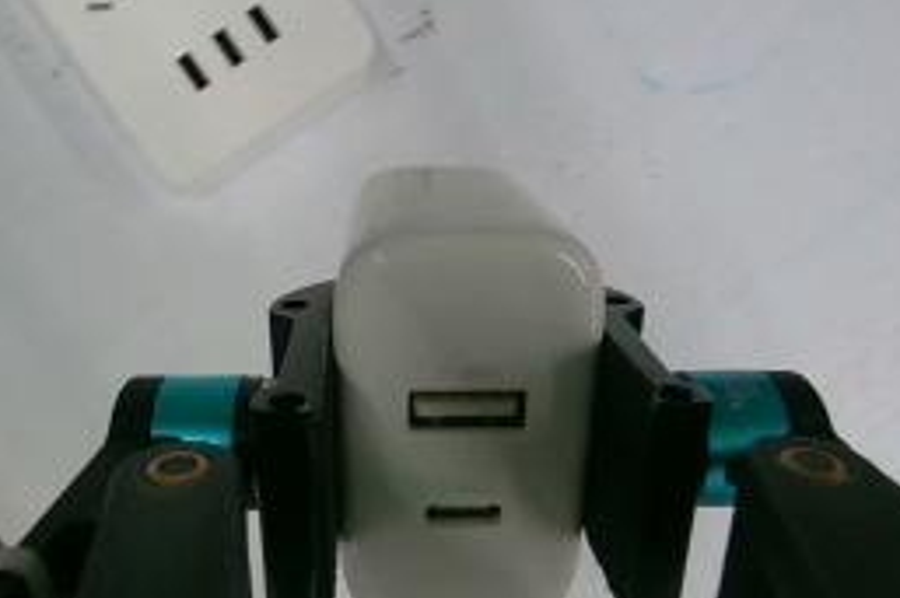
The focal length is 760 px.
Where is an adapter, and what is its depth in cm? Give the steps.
Pixel: (471, 292)
Endpoints: (341, 395), (590, 395)
Size in pixels = 590 - 341 = 249 px
True size ≈ 3.1 cm
Distance = focal length × true size / size in pixels = 760 × 3.1 / 249 = 9.5 cm
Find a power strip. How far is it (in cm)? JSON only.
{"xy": [201, 15], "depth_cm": 25.1}
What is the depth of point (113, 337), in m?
0.29
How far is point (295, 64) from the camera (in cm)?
25.4
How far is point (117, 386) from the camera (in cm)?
28.7
